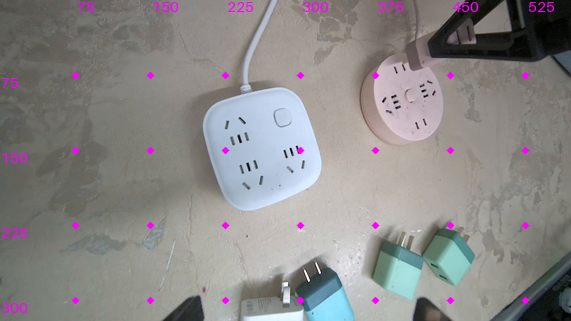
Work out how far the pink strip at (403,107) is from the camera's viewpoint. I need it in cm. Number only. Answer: 26.2
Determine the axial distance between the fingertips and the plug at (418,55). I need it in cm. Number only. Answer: 17.2
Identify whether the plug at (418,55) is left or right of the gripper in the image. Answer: right
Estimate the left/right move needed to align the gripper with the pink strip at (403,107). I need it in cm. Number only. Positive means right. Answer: +11.4
